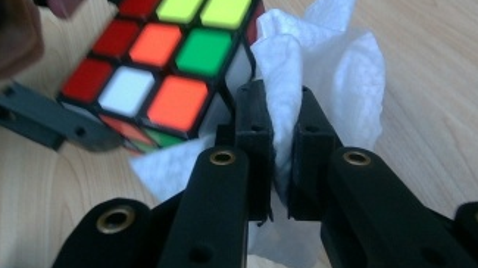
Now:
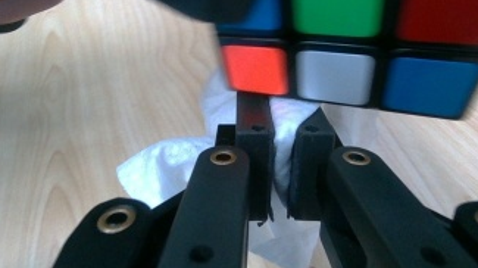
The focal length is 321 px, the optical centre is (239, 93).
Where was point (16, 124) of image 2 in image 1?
hidden
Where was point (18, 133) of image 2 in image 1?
hidden
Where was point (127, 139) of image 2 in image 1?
hidden
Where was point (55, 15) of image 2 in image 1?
hidden
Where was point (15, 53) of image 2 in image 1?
hidden
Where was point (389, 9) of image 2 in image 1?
moved
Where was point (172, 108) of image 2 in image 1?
hidden
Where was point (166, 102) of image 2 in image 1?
hidden
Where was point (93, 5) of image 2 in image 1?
out of view
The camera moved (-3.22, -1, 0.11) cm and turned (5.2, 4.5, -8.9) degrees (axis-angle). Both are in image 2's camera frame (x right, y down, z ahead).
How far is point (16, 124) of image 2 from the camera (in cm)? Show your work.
Match in image 1: hidden, so can't triangulate
Depth ~ 24.9 cm
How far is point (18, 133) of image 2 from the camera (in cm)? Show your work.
Match in image 1: hidden, so can't triangulate
Depth ~ 24.3 cm
